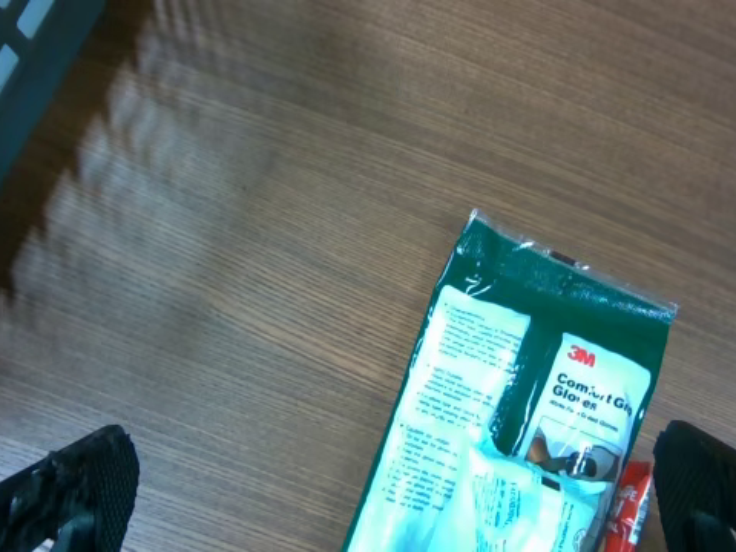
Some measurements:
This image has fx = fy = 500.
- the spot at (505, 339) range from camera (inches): 10.4
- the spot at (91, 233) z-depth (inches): 11.2
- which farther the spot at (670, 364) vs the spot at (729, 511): spot at (670, 364)
